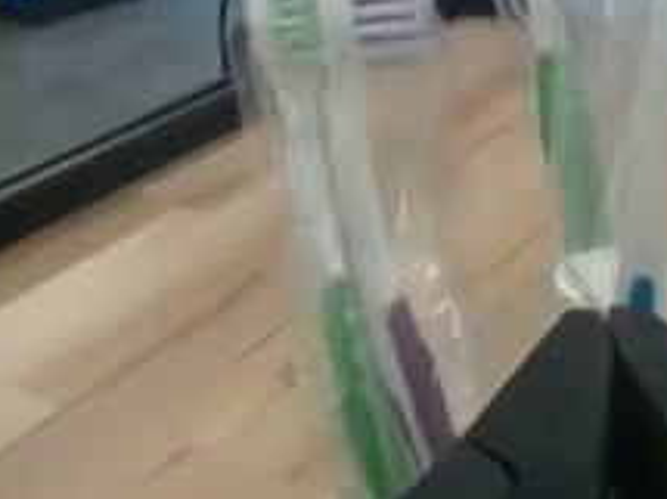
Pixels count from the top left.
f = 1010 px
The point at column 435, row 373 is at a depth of 151 millimeters.
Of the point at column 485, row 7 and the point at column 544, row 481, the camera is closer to the point at column 544, row 481.
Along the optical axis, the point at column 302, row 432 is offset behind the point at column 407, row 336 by 148 millimeters.
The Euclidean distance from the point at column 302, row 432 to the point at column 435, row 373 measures 153 millimeters.
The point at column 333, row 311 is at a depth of 157 millimeters.
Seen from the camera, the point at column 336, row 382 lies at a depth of 160 millimeters.
